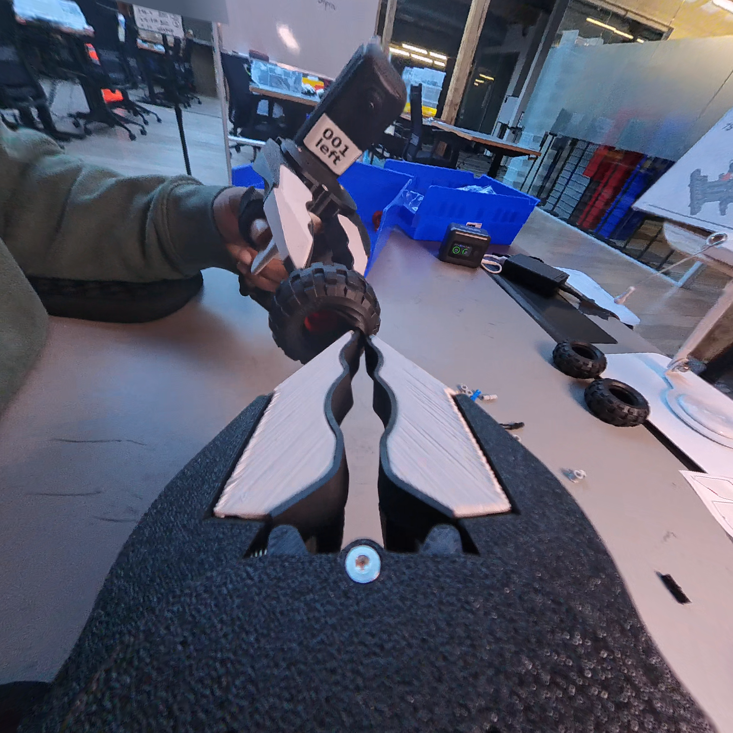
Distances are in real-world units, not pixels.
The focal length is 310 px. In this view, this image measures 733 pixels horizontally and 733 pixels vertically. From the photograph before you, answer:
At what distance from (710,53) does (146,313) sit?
5.266 metres

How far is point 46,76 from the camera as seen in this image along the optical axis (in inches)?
134.51

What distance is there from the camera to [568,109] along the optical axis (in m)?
4.348

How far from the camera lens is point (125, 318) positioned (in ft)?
0.976

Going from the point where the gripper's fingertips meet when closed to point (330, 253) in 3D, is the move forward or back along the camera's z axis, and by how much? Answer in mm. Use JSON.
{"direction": "forward", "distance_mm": 81}

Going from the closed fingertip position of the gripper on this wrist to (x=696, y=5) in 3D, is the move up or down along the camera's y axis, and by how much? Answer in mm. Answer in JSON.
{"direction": "up", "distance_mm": 3674}

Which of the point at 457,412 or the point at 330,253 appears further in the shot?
the point at 330,253

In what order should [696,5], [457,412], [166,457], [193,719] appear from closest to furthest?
[193,719] < [457,412] < [166,457] < [696,5]

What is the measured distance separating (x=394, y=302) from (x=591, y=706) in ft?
1.345

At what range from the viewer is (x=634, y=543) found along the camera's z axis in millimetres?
223

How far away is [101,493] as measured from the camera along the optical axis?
0.187 meters

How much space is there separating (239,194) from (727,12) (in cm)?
547.9

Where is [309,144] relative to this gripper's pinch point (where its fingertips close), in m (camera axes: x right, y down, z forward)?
(-0.046, -0.164, 0.095)

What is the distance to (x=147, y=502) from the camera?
18.9 centimetres

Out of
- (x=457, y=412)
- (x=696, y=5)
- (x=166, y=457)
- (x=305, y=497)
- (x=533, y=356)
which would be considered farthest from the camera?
(x=696, y=5)

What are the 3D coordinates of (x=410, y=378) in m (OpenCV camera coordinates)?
(0.015, 0.004, 0.103)

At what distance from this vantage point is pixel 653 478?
0.893 ft

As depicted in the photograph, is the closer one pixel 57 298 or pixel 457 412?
pixel 457 412

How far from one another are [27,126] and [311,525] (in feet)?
14.911

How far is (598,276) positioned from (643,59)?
9.343 feet

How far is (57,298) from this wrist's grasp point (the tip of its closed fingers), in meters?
0.319

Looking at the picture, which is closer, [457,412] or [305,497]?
[305,497]

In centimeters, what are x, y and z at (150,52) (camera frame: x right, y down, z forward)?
(-277.1, -402.3, 394.0)

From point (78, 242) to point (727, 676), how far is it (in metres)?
0.542

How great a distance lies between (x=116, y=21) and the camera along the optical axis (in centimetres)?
324.8

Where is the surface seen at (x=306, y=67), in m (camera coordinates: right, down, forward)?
(-0.374, -1.863, 1.913)

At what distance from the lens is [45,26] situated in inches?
98.49
